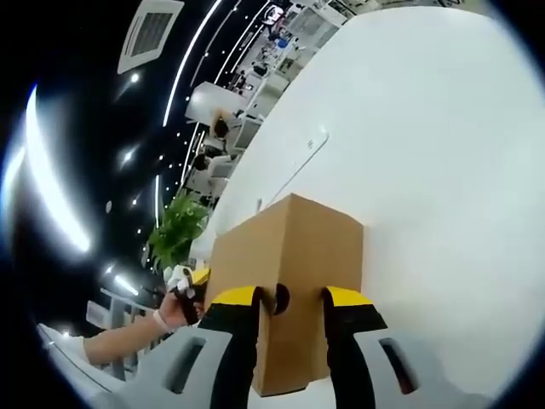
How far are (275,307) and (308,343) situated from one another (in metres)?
0.04

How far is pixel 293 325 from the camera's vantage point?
0.10 meters

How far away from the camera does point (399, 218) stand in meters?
0.14

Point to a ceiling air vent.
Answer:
[153,30]

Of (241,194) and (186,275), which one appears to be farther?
(241,194)

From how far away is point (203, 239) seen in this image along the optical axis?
70.5cm

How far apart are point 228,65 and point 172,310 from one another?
238.90 inches

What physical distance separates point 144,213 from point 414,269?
17.873ft

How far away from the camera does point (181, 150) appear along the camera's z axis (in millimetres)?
4633

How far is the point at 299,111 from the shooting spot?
459mm

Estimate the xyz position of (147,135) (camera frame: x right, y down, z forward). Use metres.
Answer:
(-3.118, -1.681, 2.989)

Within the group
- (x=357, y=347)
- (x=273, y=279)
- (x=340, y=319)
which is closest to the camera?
(x=357, y=347)

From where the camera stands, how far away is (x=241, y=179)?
0.81 meters

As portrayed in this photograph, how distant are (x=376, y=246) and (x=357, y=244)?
0.02 m

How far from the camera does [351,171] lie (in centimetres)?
21.5

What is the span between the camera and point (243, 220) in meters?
0.56

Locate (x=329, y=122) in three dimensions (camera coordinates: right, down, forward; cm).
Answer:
(8.6, -15.8, 29.6)

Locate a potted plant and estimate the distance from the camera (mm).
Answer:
[179,229], 617 mm

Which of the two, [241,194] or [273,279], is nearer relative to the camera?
[273,279]
